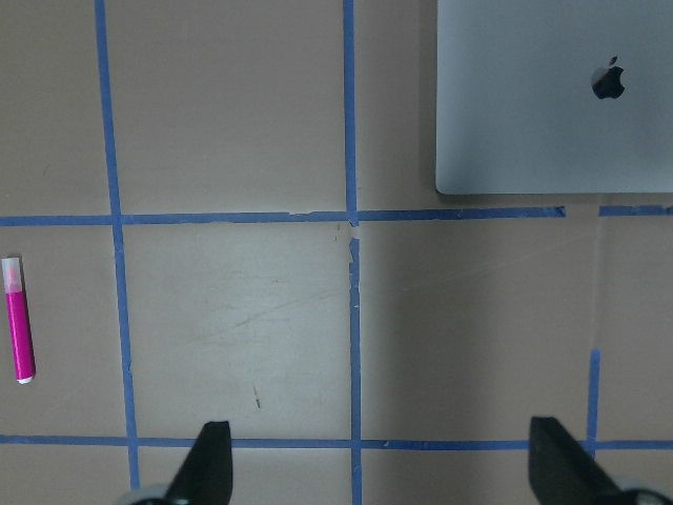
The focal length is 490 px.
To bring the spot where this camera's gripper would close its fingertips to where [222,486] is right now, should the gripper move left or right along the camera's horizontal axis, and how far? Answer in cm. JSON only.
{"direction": "left", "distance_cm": 4.5}

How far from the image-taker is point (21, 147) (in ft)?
1.61

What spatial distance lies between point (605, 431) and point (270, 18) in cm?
52.7

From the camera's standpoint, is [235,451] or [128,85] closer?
[128,85]

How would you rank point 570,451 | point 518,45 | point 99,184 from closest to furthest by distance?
1. point 570,451
2. point 518,45
3. point 99,184

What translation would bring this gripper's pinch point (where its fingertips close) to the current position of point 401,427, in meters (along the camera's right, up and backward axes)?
(0.052, -0.122, -0.346)

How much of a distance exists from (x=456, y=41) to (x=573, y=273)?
248 millimetres

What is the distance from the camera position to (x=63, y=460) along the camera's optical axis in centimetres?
53.0

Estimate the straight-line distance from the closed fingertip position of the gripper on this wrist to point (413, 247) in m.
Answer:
0.34

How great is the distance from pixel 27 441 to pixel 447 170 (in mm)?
530

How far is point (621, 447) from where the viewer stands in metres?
0.50

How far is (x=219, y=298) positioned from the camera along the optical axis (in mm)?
500

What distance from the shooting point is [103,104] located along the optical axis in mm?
480

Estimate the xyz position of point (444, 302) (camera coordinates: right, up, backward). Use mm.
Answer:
(105, -48, -488)

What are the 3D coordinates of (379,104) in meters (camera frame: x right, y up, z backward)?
(0.038, 0.143, -0.467)

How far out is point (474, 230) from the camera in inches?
18.82

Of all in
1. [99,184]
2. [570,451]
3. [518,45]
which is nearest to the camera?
[570,451]

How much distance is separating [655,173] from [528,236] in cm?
12.7

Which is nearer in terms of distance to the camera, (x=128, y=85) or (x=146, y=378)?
(x=128, y=85)

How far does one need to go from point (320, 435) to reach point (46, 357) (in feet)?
0.99

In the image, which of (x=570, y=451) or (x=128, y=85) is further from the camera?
(x=128, y=85)

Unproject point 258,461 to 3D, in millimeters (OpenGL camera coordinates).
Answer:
(-86, -220, -519)

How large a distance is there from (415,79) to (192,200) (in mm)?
247

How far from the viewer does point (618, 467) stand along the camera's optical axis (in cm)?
50.0

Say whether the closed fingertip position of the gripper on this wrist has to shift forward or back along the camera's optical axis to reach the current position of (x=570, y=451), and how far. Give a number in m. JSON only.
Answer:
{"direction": "back", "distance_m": 0.038}

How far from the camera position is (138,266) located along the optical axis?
500mm

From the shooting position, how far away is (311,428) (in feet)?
1.68
